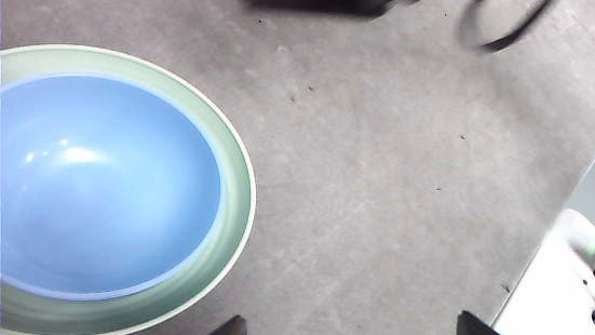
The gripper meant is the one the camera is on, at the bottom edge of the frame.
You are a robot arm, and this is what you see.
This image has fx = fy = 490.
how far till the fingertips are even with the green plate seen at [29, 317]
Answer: 8.7 cm
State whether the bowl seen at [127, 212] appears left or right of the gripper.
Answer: Left
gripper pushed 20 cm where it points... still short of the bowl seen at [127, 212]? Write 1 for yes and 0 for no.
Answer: 0
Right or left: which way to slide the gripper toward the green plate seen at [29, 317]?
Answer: Left
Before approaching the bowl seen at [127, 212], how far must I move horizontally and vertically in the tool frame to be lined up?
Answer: 13.5 cm to the left, 3.3 cm down
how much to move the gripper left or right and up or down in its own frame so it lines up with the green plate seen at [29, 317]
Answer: 14.8 cm to the left, 5.2 cm down
